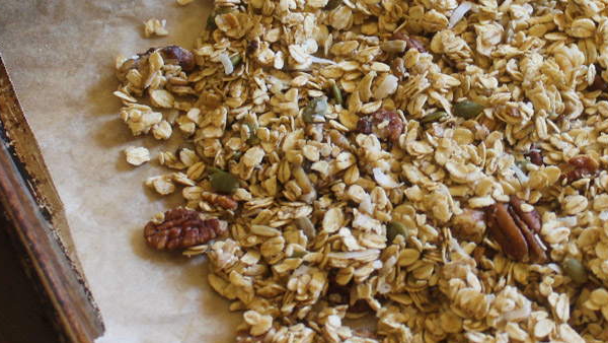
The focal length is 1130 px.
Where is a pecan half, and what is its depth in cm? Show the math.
Pixel: (181, 230)
Endpoints: (144, 234), (224, 225)
Apparent size = √((224 − 144)² + (234 − 225)²) = 81 px
Actual size ≈ 2.8 cm
Depth = focal length × actual size ÷ apparent size = 1130 × 2.8 ÷ 81 = 39.1 cm
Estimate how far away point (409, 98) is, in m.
0.421
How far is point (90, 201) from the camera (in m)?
0.400
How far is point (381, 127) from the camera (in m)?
0.413
